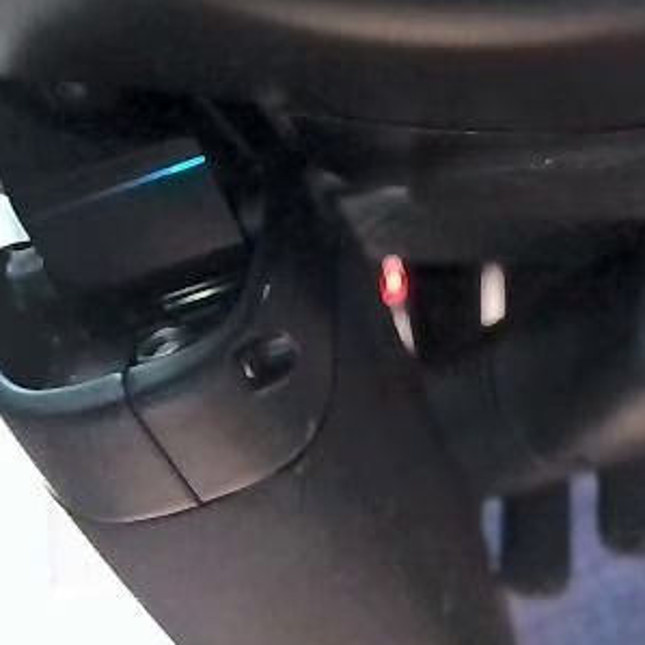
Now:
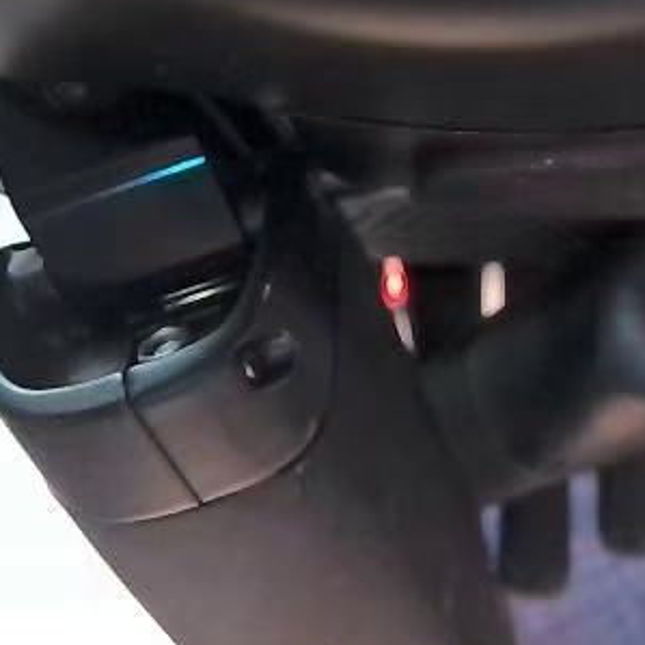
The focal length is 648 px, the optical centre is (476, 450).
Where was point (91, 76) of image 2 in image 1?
on the gripper
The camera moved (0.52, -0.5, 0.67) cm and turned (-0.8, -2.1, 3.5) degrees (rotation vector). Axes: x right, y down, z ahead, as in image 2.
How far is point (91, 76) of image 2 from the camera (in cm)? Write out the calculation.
Same point in image 1: it moves with the camera, so can't triangulate
Depth by eye ~ 4.4 cm
